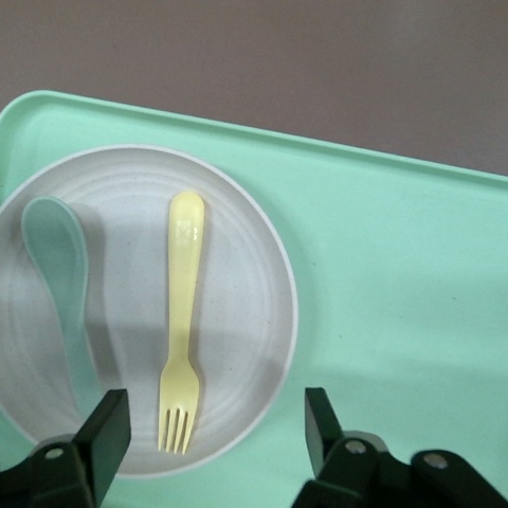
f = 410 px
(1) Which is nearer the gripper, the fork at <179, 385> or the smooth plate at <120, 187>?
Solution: the fork
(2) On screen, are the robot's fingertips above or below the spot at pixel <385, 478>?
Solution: above
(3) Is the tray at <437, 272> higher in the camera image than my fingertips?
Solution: yes
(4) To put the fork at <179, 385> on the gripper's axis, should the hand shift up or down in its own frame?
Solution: down
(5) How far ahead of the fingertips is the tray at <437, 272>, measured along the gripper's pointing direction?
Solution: 9.5 cm
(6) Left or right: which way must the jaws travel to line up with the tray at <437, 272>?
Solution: right
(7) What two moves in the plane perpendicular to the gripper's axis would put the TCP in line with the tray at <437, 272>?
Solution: right by 13.3 cm, then up by 3.8 cm
